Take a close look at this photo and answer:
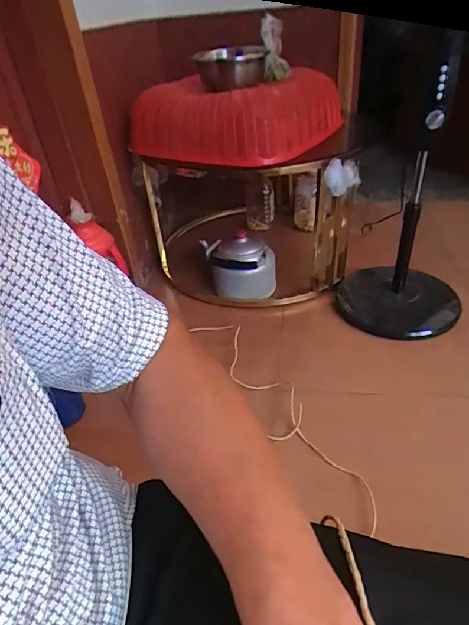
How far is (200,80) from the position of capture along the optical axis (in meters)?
1.074

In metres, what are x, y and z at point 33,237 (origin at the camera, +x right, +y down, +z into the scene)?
(-0.117, -0.044, 0.243)

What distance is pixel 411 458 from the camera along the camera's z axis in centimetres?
92.7

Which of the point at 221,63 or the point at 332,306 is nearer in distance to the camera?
the point at 221,63

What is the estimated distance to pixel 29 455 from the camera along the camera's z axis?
0.743 feet

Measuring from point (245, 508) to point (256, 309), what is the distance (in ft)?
3.628

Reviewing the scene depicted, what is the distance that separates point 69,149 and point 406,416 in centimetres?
107.0

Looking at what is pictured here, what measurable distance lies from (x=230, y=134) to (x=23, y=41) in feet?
1.632

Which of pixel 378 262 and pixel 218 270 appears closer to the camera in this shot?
pixel 218 270

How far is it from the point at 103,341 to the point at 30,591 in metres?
0.161

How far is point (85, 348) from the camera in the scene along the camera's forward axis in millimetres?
272

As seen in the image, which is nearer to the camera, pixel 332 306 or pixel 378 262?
pixel 332 306

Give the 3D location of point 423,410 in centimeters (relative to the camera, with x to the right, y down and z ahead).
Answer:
(45.0, 23.2, 98.9)

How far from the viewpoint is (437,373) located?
41.88 inches

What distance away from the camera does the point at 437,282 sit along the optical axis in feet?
4.399

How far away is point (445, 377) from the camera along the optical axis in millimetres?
1051

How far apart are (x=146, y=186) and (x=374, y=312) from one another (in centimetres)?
84.9

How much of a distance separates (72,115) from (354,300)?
978mm

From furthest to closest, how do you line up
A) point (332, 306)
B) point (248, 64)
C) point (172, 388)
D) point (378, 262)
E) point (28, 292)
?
1. point (378, 262)
2. point (332, 306)
3. point (248, 64)
4. point (172, 388)
5. point (28, 292)

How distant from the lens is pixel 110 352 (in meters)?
0.289

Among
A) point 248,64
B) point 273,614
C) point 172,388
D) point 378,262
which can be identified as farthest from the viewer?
point 378,262

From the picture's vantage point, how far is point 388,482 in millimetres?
918

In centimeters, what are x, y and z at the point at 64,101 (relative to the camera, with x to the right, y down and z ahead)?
(-41.5, -51.4, 101.4)
